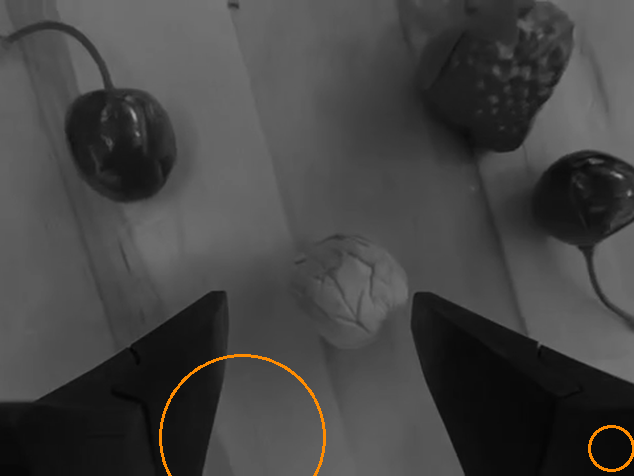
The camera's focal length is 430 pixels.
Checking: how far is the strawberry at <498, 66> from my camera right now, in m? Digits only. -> 0.092
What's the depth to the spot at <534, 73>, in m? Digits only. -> 0.093
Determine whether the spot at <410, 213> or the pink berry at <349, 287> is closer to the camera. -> pink berry at <349, 287>
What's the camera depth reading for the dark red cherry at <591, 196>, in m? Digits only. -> 0.106
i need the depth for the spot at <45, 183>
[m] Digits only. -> 0.109
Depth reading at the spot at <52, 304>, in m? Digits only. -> 0.110
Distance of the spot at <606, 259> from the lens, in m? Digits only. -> 0.125
